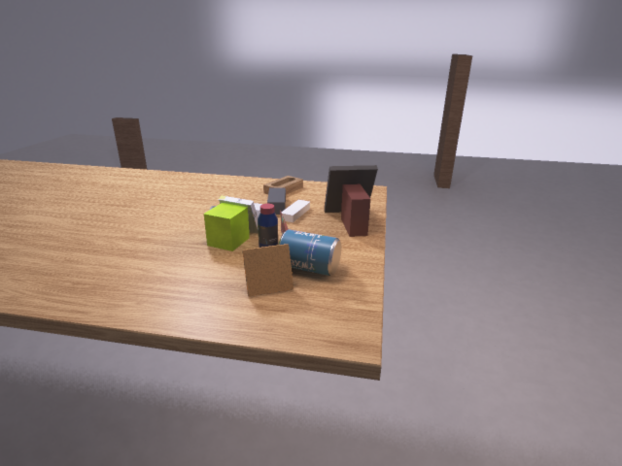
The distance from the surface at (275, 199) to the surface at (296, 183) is 7.0 inches.
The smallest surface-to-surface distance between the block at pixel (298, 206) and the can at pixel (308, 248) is 6.7 inches.
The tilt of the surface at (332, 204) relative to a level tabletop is 65°.
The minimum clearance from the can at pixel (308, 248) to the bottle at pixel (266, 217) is 1.8 inches.
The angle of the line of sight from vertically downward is 64°.
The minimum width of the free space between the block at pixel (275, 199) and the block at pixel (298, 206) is 0.3 inches.
